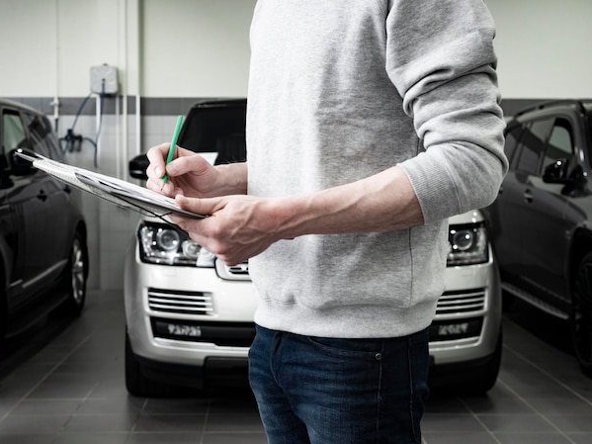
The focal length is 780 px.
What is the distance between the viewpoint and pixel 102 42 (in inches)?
312

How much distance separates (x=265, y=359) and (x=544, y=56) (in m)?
7.65

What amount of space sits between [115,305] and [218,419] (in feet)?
11.2

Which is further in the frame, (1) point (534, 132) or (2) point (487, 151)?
(1) point (534, 132)

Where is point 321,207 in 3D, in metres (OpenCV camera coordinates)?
(0.04, -0.02, 1.09)

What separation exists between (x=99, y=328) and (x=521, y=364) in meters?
3.11

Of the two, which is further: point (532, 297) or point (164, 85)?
point (164, 85)

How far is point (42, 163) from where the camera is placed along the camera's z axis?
4.04 feet

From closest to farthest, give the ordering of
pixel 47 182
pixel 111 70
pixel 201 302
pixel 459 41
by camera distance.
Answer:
pixel 459 41, pixel 201 302, pixel 47 182, pixel 111 70

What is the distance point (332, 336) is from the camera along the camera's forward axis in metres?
1.20

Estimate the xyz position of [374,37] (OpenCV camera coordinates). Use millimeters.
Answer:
(115, -273, 1158)

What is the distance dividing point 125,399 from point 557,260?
288 cm

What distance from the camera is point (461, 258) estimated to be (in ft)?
12.7

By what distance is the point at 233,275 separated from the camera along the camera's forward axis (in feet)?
12.1

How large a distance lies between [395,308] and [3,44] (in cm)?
769

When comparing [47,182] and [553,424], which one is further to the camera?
[47,182]

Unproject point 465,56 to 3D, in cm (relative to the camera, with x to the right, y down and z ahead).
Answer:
(23, -23, 108)

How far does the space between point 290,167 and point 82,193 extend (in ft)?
21.6

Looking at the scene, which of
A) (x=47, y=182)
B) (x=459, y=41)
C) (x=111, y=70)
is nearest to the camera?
(x=459, y=41)

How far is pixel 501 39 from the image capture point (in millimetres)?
8194

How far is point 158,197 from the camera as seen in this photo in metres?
1.14

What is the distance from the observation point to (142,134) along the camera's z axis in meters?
8.16

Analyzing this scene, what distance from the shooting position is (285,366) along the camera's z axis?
4.09 ft
